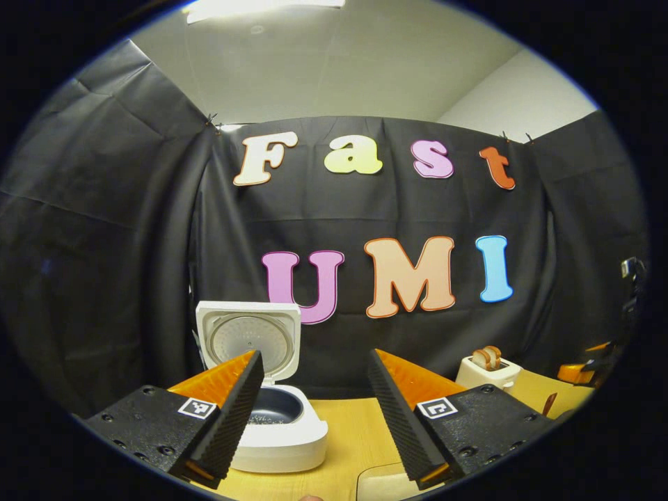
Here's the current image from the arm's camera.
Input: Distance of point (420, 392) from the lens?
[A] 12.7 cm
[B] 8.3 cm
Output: [B]
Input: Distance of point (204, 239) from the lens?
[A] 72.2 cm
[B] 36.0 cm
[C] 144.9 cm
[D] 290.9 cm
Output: [A]
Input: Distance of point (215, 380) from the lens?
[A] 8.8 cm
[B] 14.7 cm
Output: [A]
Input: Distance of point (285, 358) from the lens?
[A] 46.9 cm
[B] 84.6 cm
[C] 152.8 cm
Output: [A]
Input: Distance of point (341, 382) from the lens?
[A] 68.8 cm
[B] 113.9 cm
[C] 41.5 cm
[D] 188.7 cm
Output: [A]
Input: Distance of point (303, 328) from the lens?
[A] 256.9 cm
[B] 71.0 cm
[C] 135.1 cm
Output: [B]
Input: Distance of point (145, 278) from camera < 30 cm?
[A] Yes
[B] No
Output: [B]
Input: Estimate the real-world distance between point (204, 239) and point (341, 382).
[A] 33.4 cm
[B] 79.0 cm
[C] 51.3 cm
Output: [B]
